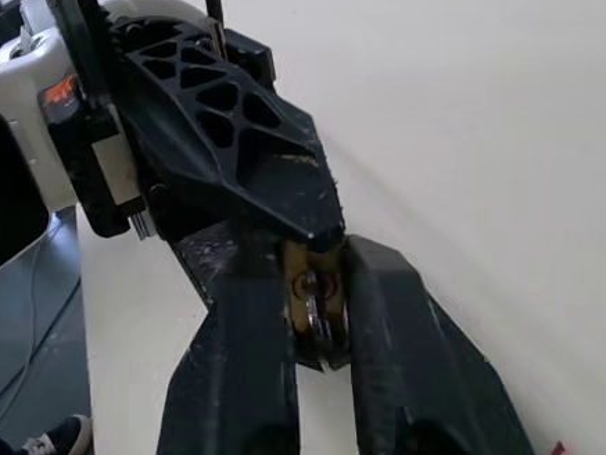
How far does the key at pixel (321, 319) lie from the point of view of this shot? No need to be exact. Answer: Estimated at 4 in.
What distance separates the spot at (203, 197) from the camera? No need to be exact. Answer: Depth: 4 in.
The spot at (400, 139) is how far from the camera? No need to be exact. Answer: Estimated at 12 in.
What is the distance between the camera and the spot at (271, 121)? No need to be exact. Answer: I'd say 4 in.
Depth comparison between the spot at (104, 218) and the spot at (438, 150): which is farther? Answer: The spot at (438, 150) is the farther one.
